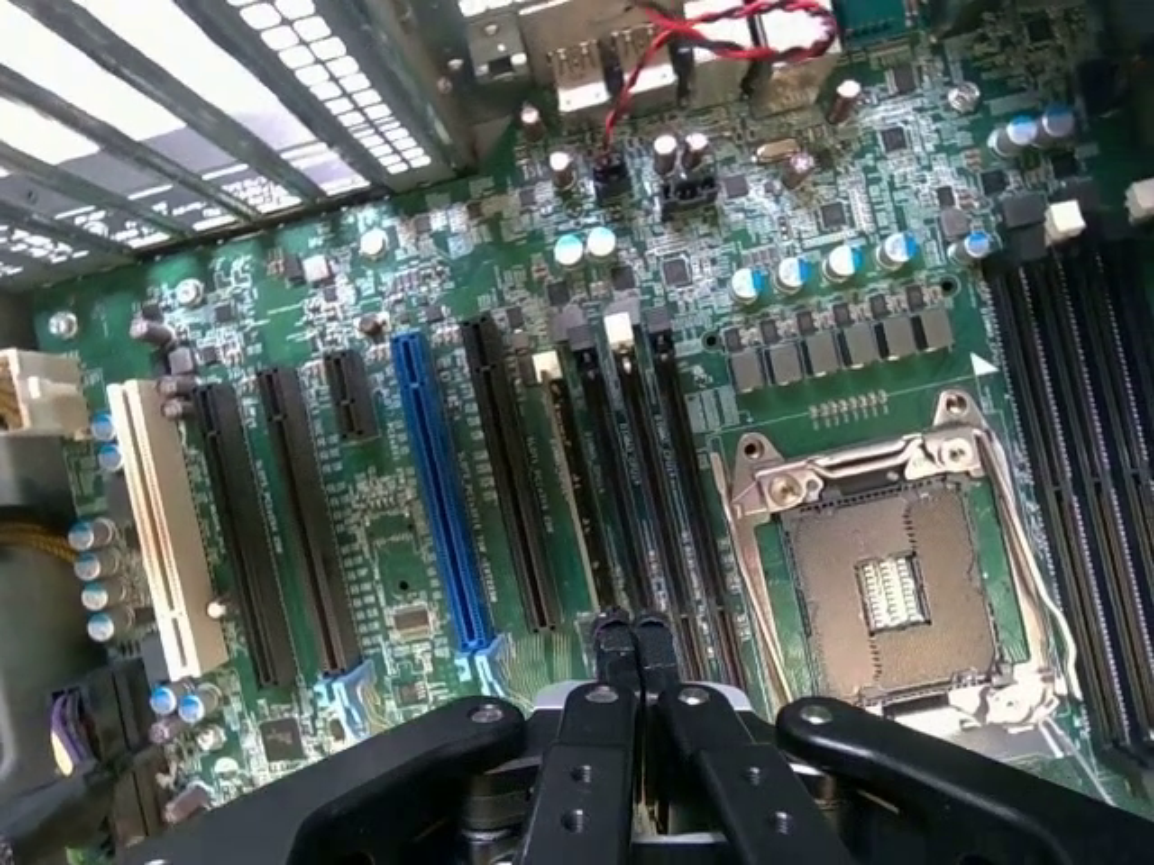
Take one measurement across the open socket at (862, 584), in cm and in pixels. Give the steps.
Physical size ~ 7.5 cm
Opposite edges: (754, 612), (1030, 543)
Apparent size = sqrt((1030 - 754)**2 + (612 - 543)**2) = 284 px
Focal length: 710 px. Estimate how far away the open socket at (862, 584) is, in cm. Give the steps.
Depth = focal length * physical size / apparent size = 710 * 7.5 / 284 = 18.8 cm
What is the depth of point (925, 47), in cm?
19.5
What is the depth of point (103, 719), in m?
0.20
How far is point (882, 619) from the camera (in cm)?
19.5
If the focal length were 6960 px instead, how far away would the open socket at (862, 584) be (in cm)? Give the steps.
Depth = focal length * physical size / apparent size = 6960 * 7.5 / 284 = 183.8 cm
